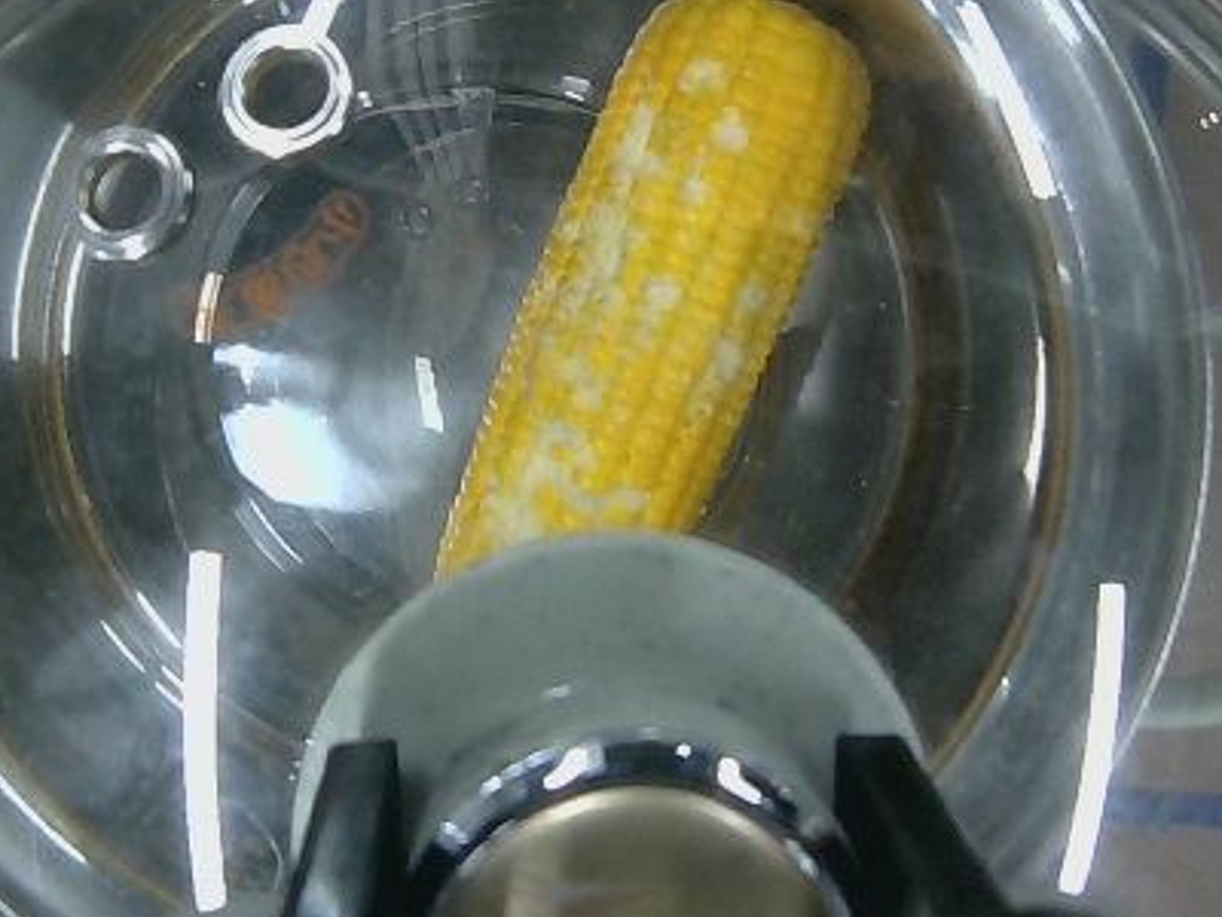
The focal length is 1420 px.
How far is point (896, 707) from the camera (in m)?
0.153
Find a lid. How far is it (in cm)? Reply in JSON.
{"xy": [99, 380], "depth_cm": 26.4}
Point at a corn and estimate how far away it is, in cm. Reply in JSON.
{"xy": [719, 163], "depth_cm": 26.3}
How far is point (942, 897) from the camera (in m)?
0.121
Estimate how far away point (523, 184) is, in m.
0.285
